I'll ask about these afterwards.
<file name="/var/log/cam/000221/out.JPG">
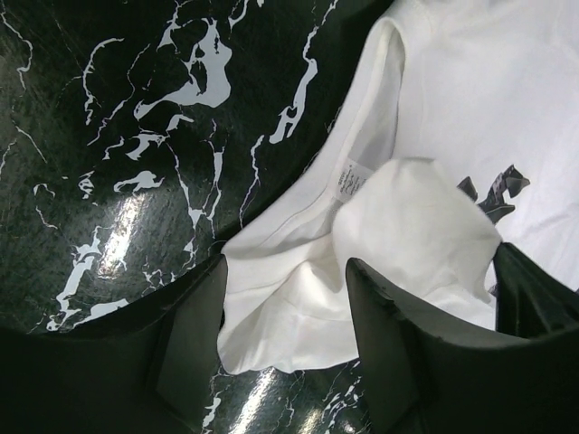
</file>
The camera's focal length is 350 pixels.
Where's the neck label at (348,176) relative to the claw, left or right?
It's right for the neck label at (348,176).
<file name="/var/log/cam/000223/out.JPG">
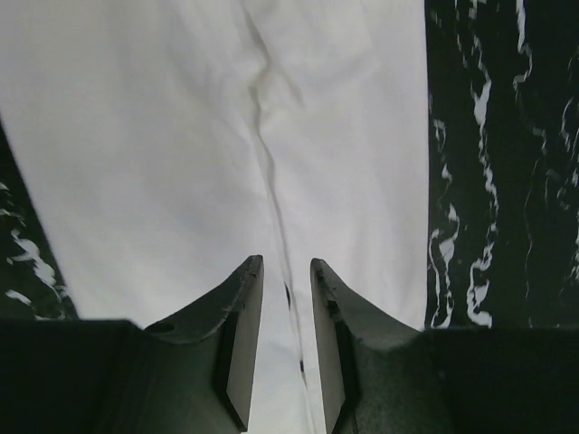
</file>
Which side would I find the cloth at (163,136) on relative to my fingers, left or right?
Pretty sure it's left.
